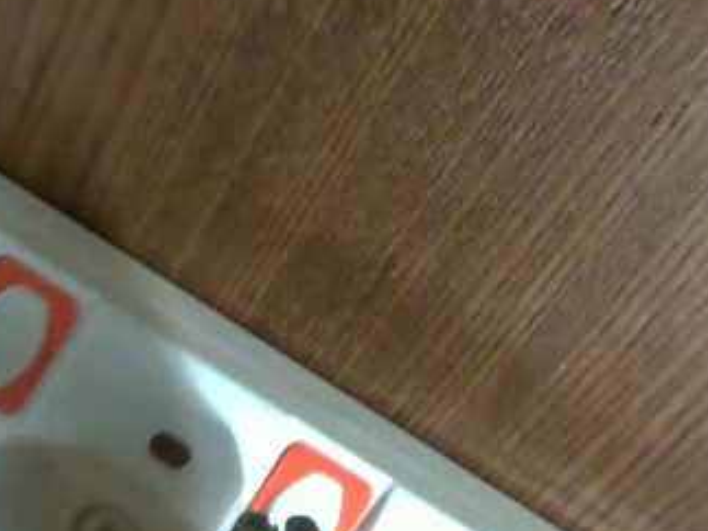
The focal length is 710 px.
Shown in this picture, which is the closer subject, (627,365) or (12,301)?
(12,301)

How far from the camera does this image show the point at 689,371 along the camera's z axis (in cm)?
12.4

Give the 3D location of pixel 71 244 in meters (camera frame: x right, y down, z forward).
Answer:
(-0.047, -0.004, 0.115)

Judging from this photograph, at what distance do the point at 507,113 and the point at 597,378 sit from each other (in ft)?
0.16

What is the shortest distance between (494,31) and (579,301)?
46 millimetres

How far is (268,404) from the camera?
110 mm

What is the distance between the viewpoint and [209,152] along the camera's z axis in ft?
0.40

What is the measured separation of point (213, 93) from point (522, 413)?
0.08 metres

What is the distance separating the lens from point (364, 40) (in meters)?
0.11

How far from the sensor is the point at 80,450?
0.11 meters

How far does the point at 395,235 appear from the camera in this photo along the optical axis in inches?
4.80

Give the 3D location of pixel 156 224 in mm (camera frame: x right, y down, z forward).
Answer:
(-35, -7, 125)

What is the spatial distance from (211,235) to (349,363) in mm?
34

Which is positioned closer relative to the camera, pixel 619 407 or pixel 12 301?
pixel 12 301

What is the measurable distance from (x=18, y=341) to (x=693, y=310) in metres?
0.11

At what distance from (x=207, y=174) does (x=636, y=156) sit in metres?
0.07

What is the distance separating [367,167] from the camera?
0.390 ft

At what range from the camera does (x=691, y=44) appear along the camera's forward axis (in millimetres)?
109

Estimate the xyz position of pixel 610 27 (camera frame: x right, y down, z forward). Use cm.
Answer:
(3.7, -3.5, 10.9)

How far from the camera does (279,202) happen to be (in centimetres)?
12.2
